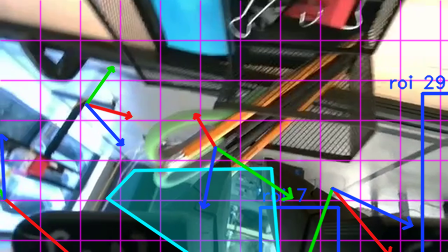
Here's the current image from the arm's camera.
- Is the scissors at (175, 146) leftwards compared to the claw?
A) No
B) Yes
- B)
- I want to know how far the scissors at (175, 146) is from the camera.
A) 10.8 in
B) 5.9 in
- B)
